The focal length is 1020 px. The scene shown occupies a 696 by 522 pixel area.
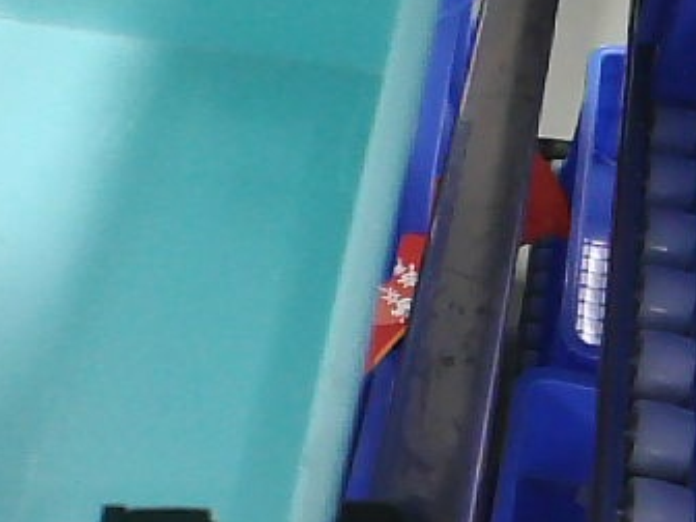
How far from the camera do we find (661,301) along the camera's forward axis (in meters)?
0.465

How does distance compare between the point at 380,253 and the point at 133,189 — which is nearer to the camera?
the point at 380,253

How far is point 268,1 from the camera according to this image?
0.744ft

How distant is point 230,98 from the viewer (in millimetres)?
233

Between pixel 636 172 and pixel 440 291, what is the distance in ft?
0.525

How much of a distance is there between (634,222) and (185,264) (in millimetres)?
321

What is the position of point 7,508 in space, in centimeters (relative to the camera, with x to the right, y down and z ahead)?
(-7.3, 5.4, 21.5)

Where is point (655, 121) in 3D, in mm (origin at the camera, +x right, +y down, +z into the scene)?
(148, -67, 518)

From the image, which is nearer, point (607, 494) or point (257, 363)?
point (257, 363)

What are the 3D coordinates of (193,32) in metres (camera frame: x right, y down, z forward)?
(-0.035, -0.053, 0.235)

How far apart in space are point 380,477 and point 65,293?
15.9 centimetres

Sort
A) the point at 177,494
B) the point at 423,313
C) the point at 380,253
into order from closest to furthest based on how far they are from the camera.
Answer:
the point at 380,253
the point at 177,494
the point at 423,313

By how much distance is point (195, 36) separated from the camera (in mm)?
236

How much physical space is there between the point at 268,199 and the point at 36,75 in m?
0.063

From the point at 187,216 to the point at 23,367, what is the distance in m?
0.049

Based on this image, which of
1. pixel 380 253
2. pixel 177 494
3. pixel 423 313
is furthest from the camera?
pixel 423 313

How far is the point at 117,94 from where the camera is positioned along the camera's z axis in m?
0.233

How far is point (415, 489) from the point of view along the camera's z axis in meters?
0.337

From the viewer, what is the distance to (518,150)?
0.434 metres

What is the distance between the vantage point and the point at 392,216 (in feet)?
0.416

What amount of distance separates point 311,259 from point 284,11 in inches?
2.19

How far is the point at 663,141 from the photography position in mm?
515
